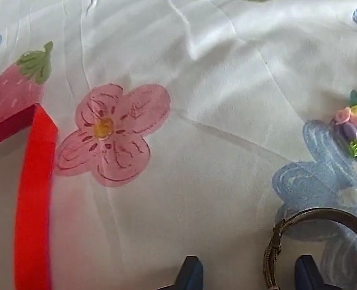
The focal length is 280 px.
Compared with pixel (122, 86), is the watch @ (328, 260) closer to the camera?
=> Yes
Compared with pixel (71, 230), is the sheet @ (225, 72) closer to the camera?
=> No
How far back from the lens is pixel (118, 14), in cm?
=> The depth is 24.7 cm.
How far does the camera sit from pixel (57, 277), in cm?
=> I'd say 12.8 cm.
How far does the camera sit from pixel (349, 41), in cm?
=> Estimated at 18.3 cm.
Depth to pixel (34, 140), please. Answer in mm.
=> I'd say 151 mm.
